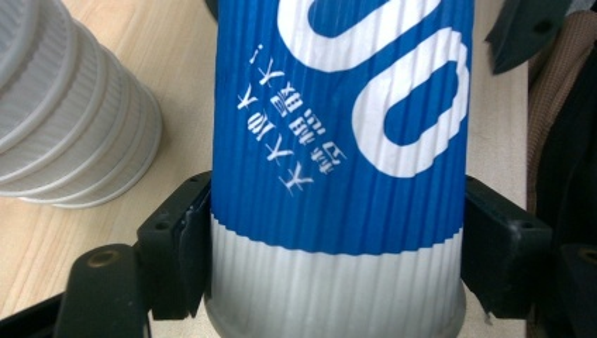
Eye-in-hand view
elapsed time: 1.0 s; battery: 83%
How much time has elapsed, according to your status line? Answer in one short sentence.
The elapsed time is 1.0 s.

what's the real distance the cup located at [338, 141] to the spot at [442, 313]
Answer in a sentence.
My estimate is 4.1cm.

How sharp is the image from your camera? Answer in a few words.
Fairly clear, slightly soft

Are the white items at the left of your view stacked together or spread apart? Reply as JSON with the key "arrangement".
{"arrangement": "stacked together"}

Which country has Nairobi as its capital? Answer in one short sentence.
Nairobi is the capital of Kenya.

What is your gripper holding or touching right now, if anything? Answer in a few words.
A blue and white ribbed cup

